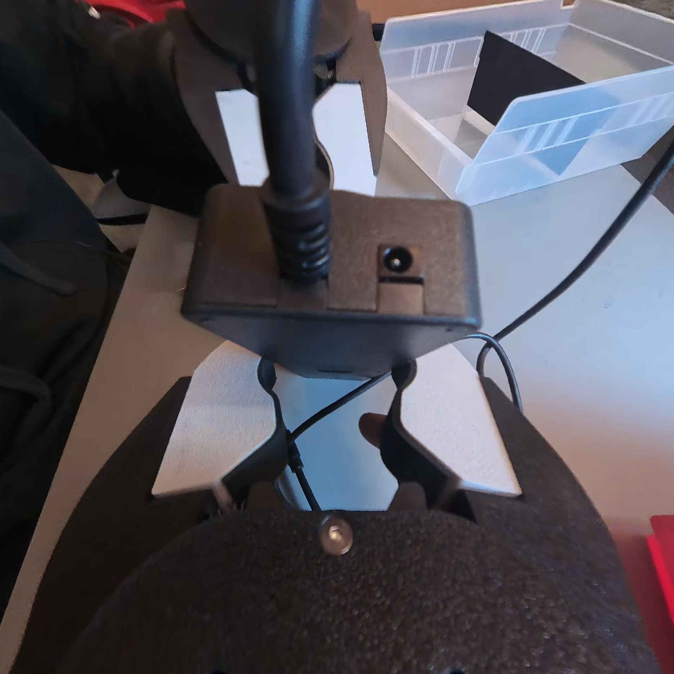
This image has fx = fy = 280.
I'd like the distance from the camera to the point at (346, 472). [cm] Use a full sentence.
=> The distance between the lens and the point at (346, 472) is 17.8 cm.
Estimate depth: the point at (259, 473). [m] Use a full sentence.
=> Looking through the camera, the point at (259, 473) is about 0.069 m away.
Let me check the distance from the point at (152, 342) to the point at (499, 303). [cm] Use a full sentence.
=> Between the point at (152, 342) and the point at (499, 303), the distance is 28.8 cm.
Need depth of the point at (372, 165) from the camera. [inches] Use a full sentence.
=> The distance between the lens and the point at (372, 165) is 5.4 in.
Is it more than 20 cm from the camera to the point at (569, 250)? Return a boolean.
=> True
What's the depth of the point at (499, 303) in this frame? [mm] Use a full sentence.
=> The distance from the camera to the point at (499, 303) is 243 mm.
